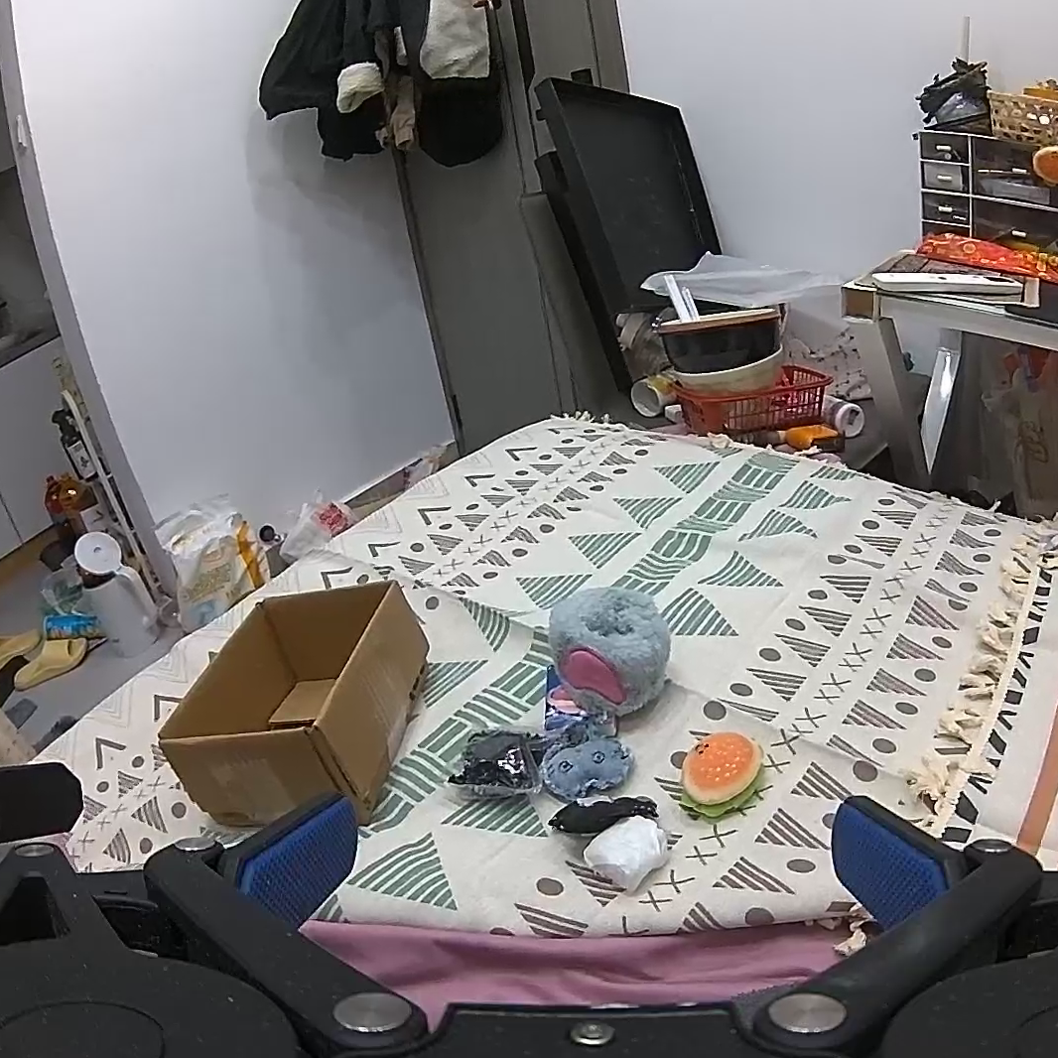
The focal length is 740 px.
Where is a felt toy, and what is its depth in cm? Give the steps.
Position in the image: (606, 635)
Edges: (609, 588), (609, 712)
Span in the image = 712 - 588 = 124 px
Real span ≈ 9.1 cm
Distance from the camera = focal length × real span / span in the image = 740 × 9.1 / 124 = 54.3 cm
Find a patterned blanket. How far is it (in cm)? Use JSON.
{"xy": [948, 662], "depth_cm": 55.7}
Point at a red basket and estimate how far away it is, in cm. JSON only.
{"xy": [794, 403], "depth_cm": 93.5}
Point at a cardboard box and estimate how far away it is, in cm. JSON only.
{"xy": [270, 712], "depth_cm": 63.8}
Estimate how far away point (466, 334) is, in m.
1.864
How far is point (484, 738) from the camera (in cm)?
54.3
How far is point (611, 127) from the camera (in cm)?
101.5
